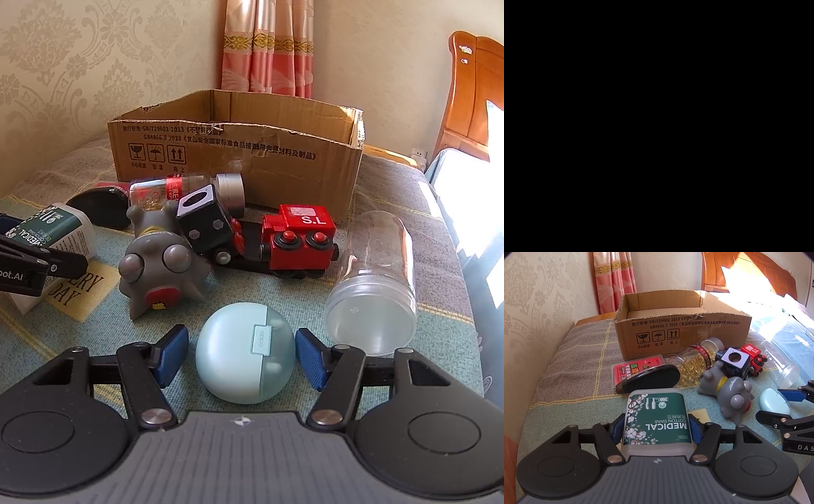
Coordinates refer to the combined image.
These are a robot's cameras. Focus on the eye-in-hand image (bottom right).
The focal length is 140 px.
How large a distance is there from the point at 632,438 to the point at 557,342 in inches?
14.29

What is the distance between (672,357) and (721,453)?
0.136m

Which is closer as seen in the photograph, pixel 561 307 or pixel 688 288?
pixel 561 307

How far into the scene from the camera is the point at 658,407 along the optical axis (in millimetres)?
130

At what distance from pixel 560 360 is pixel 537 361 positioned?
5.6cm

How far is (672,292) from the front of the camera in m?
0.377

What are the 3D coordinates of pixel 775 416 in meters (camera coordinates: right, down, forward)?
(0.140, 0.040, 0.124)

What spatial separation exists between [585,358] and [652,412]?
0.204 m

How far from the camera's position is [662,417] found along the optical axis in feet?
0.403

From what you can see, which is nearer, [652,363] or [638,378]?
[638,378]

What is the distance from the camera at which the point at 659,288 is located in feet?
3.987

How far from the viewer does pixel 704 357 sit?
0.616 feet

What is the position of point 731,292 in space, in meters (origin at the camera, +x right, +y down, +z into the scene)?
(0.704, -0.859, 1.049)

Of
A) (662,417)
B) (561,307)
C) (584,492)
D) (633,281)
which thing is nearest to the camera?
(584,492)

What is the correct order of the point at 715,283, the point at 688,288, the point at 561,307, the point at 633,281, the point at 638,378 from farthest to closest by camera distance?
1. the point at 688,288
2. the point at 715,283
3. the point at 633,281
4. the point at 561,307
5. the point at 638,378

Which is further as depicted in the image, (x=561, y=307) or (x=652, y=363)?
(x=561, y=307)

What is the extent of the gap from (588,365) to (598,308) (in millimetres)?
743

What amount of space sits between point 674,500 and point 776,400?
0.659ft

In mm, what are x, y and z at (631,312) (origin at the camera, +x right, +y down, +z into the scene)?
(-77, -207, 390)

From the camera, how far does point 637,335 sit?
21.0cm

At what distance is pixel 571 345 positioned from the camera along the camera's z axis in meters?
0.297

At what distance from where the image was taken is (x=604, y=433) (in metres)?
0.084

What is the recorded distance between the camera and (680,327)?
8.42 inches
